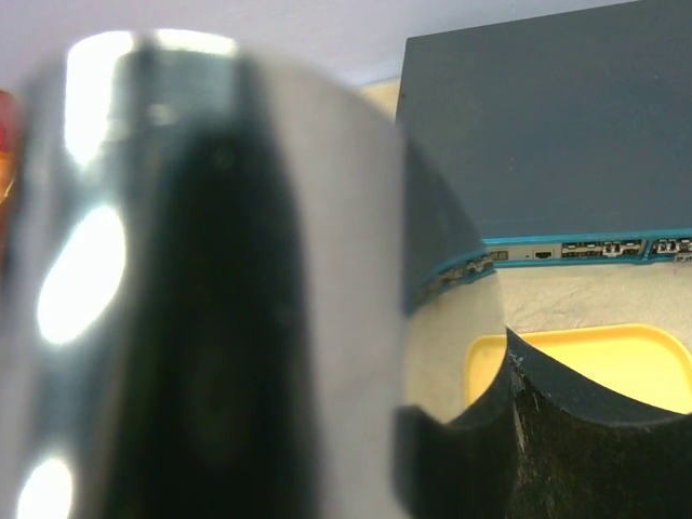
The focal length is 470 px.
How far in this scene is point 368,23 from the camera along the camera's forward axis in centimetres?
54.7

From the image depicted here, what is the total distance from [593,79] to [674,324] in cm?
23.5

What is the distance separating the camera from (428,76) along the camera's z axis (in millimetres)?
487

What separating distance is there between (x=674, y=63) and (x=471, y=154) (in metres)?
0.20

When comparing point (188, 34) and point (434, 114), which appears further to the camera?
point (188, 34)

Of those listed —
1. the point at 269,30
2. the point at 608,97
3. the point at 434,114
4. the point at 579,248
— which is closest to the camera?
the point at 579,248

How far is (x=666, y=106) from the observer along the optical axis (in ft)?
1.22

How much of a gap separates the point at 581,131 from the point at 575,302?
0.490 ft

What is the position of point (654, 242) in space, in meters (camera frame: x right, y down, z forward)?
(0.229, -0.013, 0.325)

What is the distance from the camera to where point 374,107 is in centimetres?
55.3

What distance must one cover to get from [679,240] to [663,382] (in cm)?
10.4

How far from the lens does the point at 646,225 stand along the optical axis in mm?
322

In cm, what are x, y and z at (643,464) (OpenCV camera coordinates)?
(3.0, 2.1, 4.3)

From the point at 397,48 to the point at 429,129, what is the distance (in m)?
0.18

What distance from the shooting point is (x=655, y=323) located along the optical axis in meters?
0.32

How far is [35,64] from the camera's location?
64.9cm

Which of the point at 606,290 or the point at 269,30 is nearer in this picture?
the point at 606,290

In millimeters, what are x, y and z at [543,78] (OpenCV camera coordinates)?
(189, -173, 433)

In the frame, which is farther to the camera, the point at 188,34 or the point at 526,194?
the point at 188,34

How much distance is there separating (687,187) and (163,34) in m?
0.58

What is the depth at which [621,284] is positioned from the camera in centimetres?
34.7

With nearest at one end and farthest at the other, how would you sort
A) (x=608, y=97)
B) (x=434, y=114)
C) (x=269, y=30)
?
(x=608, y=97) → (x=434, y=114) → (x=269, y=30)

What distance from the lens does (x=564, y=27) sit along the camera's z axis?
0.46m
